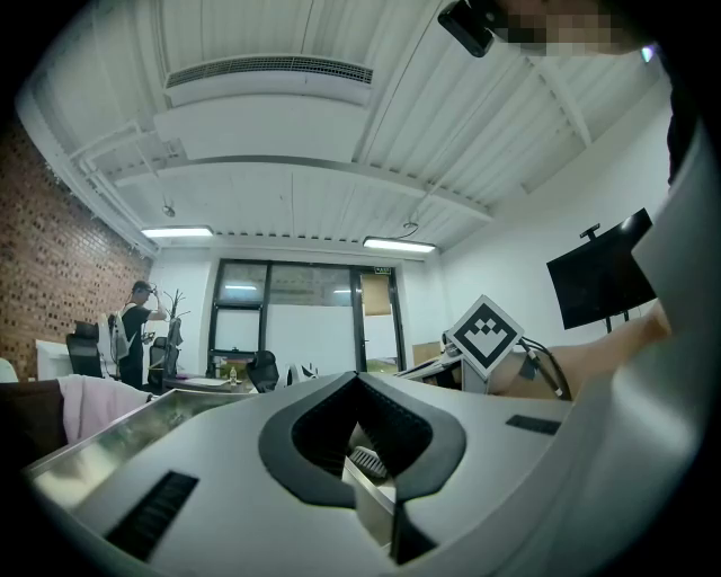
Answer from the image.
Is point (340,351) less than 5 metres away from where the picture was taken? Yes or no?
Yes
What is the depth value of point (401,351)? Report lengths in metres. No need to be exact.
3.3 metres
distance camera point (456,193)
Report lengths in metres. No need to be exact.
2.1 metres
What is the distance between the camera and point (232,372)? Report lengths in metres. No need to be exact.
1.4 metres
is point (433,255) nearer to camera compared to point (252,291)
Yes or no?
No
how about point (291,357), is it farther than 1 metre from the camera
Yes or no?
Yes
